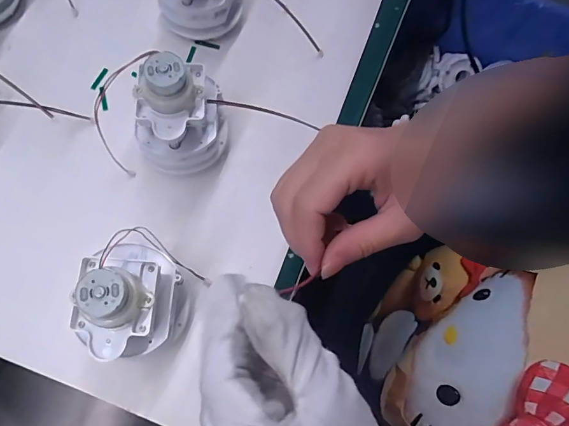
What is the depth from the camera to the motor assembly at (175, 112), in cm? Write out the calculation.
Opposite edges: (174, 53), (174, 174)
Physical size parallel to the image plane ≈ 8.3 cm
Apparent size = 174 − 53 = 121 px
Focal length ≈ 400 px
Distance = focal length × physical size / apparent size = 400 × 8.3 / 121 = 27.4 cm
